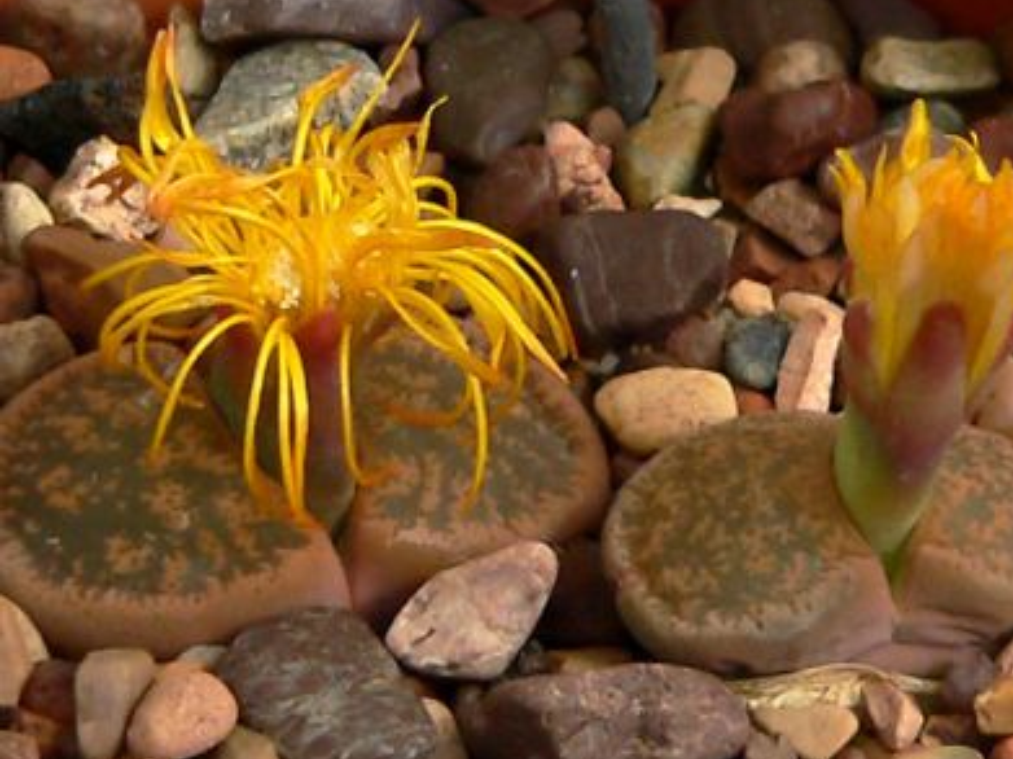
the yellow flower at 322,268 aperture needed ... 1.1 inches.
distance from the small pebble at 661,405 to the lithops plant at 879,467 ... 0.8 inches.
the yellow flower at 322,268 depth estimate ... 9.3 inches.
sensor-to-green flower stem at 879,485 distance ... 9.7 inches.
